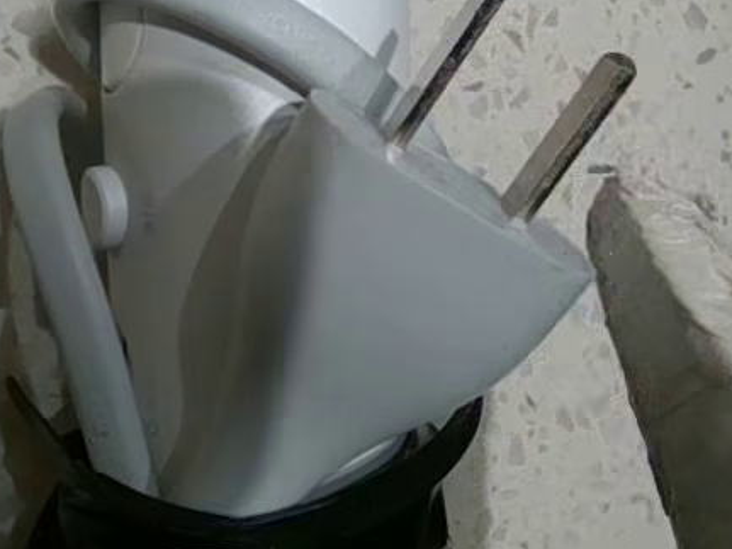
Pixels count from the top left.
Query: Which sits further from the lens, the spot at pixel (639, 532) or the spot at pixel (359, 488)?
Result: The spot at pixel (639, 532).
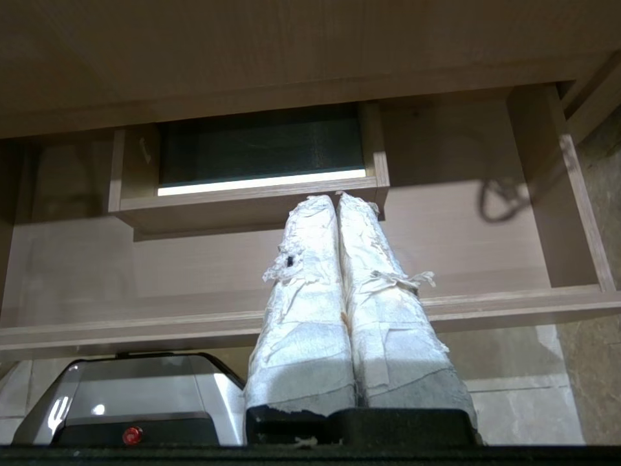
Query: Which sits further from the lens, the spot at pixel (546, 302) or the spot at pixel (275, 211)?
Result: The spot at pixel (275, 211).
